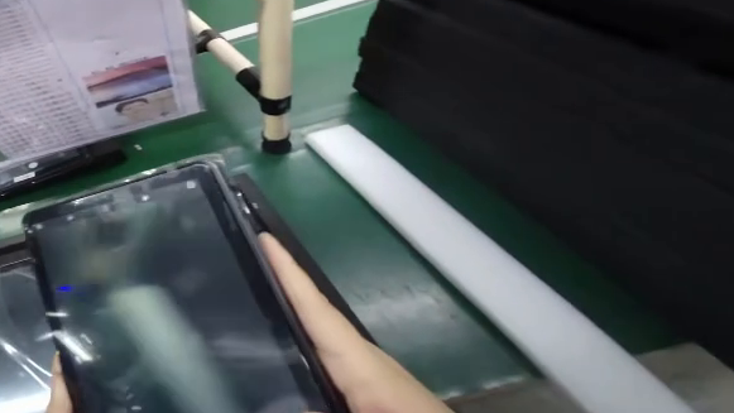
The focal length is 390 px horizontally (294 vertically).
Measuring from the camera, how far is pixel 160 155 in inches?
20.97

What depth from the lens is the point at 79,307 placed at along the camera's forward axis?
0.231m

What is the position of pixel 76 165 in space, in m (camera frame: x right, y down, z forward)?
(-0.342, -0.047, 0.450)

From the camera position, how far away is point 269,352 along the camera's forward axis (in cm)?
22.5

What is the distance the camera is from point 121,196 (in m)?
0.220

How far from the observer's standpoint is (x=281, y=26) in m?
0.317

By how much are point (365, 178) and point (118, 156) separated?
304 millimetres

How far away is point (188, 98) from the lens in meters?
0.336

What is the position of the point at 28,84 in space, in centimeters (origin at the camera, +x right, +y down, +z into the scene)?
(-22.6, -11.1, 21.9)

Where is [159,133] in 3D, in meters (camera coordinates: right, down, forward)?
(-0.252, -0.121, 0.529)

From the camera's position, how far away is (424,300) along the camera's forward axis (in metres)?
0.478

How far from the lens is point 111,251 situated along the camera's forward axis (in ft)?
0.735

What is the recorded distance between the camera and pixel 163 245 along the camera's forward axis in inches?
8.72

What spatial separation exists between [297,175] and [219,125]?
6.10 inches
